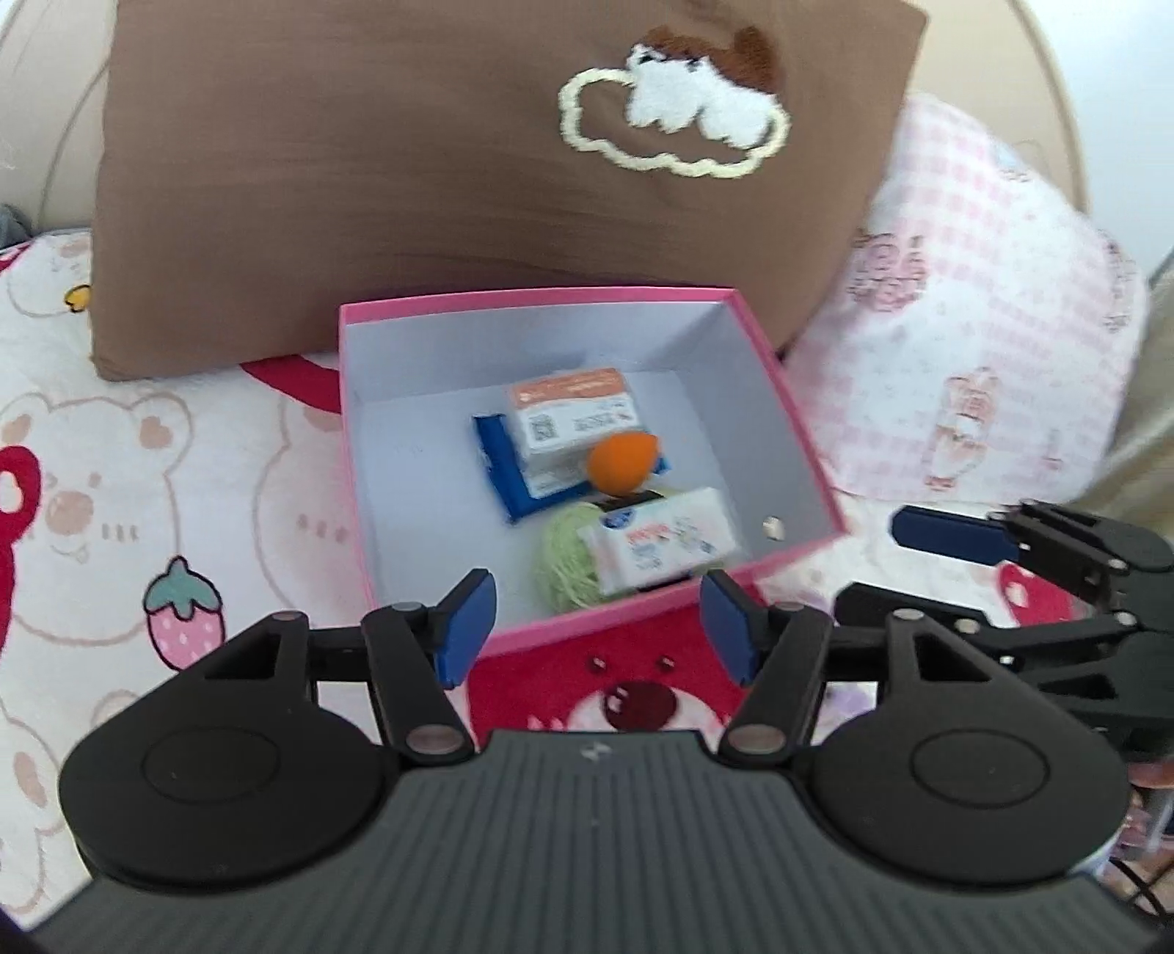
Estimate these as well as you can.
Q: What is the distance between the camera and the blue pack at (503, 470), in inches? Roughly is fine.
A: 15 in
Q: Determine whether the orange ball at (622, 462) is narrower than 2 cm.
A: no
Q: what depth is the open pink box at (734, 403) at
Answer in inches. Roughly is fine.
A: 16 in
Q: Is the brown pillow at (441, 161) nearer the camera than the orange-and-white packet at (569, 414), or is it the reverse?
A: the brown pillow
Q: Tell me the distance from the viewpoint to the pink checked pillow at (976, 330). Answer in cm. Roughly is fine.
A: 42 cm
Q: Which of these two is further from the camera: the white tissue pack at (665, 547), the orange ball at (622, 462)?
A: the orange ball
